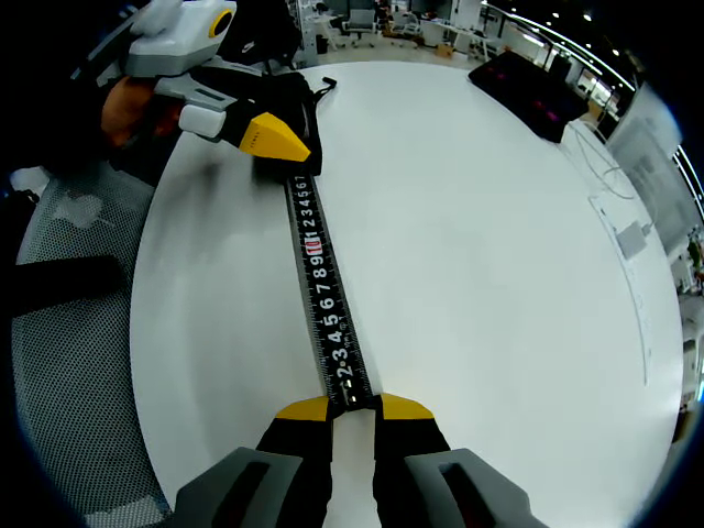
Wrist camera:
deeper of the point at (303, 374) and the point at (345, 191):
point at (345, 191)
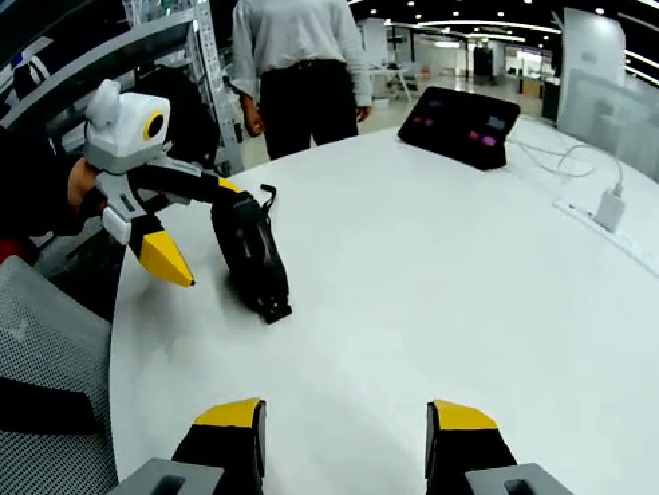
deeper of the point at (473, 235) and the point at (289, 440):
point at (473, 235)
